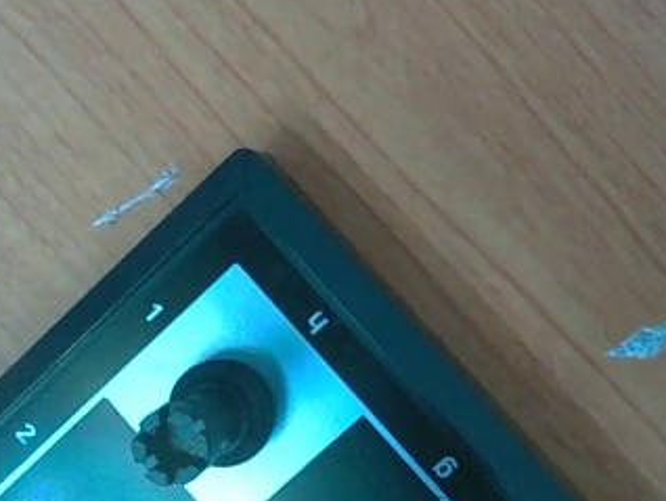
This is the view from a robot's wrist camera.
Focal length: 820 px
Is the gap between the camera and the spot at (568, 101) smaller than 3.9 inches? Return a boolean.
False
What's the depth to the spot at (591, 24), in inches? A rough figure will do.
6 inches.
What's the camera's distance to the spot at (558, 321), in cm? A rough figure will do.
15 centimeters.
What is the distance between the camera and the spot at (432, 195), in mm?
148 millimeters.
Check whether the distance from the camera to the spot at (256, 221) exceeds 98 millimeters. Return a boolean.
True
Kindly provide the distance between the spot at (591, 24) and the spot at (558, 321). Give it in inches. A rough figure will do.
2 inches.
